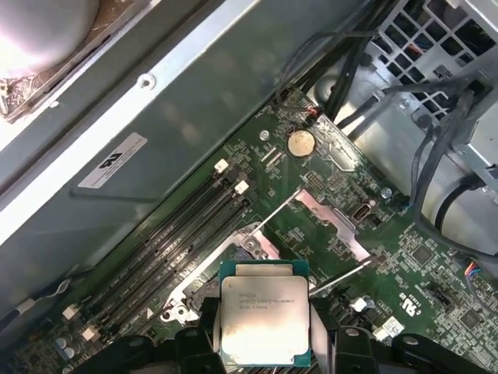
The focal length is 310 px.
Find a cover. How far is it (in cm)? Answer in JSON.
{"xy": [331, 222], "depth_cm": 23.0}
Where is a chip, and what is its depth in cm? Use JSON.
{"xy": [264, 315], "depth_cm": 14.9}
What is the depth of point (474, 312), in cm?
22.6
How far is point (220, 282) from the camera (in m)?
0.153
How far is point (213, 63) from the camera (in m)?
0.119
